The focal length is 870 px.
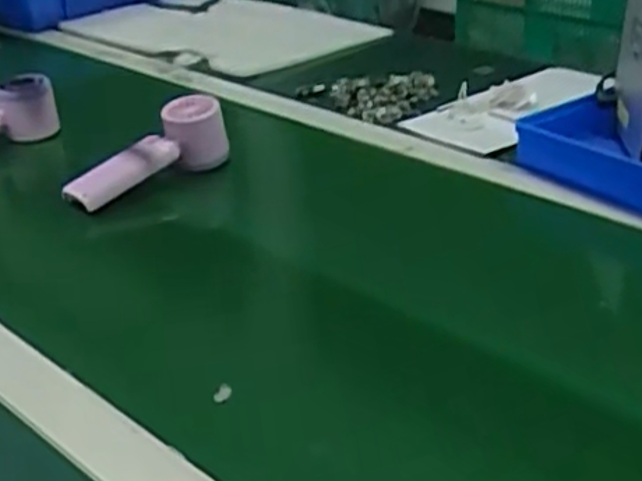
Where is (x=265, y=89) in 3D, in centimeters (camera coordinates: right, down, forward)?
(-6.7, -18.3, 105.8)

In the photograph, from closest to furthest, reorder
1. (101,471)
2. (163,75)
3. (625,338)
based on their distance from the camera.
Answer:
(101,471)
(625,338)
(163,75)

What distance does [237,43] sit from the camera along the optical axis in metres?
1.138

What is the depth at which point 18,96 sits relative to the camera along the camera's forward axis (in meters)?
0.926

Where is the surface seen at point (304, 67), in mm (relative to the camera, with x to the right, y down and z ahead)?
(-21, -222, 1121)

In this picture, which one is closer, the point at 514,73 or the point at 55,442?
the point at 55,442

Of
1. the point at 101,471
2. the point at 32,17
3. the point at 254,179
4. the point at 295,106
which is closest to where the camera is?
the point at 101,471

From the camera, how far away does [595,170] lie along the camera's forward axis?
0.732 meters

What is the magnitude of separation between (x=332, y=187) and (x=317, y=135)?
56 mm

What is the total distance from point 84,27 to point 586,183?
831 millimetres

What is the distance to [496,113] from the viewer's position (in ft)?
2.958

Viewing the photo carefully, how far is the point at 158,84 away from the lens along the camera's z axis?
1.223m

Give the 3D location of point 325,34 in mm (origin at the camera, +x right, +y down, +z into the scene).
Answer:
(6, -281, 1189)

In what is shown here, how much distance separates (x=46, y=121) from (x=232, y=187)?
24.0 centimetres

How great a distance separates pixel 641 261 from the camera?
2.384 feet

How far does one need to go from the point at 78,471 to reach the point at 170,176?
396 millimetres

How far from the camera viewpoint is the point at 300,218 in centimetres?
89.0

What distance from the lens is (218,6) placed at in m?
1.366

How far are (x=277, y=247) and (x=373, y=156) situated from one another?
0.151 m

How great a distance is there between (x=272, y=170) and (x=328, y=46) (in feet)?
1.333

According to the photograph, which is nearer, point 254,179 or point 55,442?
point 55,442

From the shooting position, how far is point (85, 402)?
509 millimetres

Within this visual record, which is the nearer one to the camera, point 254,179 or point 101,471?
point 101,471
